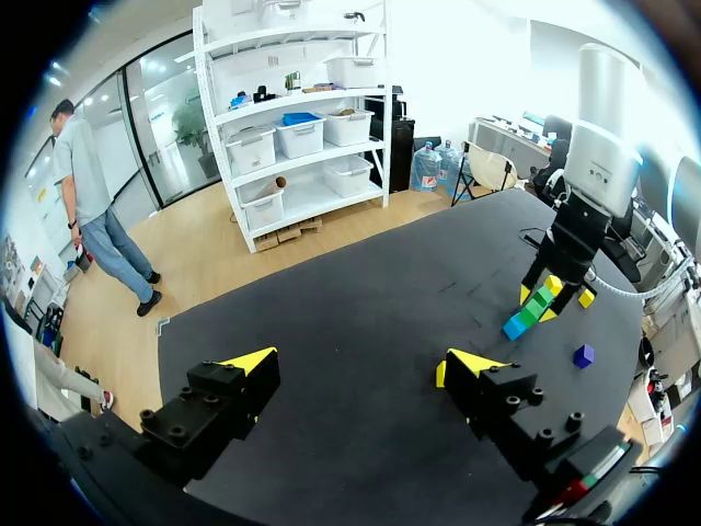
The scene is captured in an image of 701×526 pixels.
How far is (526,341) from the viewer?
30.2 centimetres

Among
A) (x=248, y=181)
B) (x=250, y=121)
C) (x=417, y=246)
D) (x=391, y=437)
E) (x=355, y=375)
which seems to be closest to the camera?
(x=391, y=437)

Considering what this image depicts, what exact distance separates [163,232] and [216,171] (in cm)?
107.0

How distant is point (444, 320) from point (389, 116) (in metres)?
1.49

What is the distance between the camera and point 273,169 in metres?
1.20

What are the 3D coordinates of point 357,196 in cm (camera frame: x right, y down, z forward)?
(-2.3, -52.6, 165.1)

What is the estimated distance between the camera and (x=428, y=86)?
1651mm

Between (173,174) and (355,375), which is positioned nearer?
(355,375)

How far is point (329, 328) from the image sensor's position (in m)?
0.34

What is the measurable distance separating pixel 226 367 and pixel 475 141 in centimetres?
308.3

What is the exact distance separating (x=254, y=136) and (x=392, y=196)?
126.3 cm

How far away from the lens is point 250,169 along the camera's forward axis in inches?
45.22

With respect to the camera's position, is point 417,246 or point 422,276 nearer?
point 422,276

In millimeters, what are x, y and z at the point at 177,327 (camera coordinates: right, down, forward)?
(-337, 109, 317)

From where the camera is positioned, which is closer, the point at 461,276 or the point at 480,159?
the point at 461,276

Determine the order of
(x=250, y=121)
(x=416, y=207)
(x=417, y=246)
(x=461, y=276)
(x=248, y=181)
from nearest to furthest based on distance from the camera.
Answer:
(x=461, y=276)
(x=417, y=246)
(x=248, y=181)
(x=250, y=121)
(x=416, y=207)

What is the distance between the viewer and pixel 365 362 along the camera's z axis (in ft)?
0.98

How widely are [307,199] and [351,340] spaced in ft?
4.83

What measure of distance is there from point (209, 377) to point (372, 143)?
5.321ft

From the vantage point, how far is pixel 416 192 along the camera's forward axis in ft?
6.56

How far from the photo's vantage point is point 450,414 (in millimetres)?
241

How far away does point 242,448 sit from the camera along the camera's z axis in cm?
20.1

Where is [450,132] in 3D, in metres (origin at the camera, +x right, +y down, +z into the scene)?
(1.001, -1.512, 2.107)
